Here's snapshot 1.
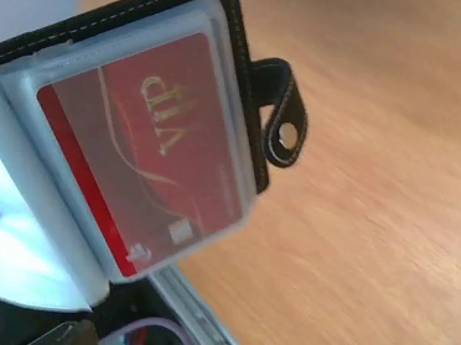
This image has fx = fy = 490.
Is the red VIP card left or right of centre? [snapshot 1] left
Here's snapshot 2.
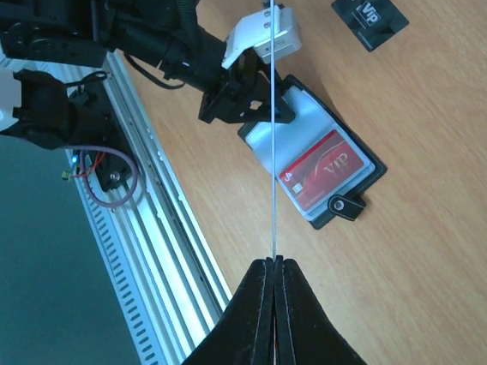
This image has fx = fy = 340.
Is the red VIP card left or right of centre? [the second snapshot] right
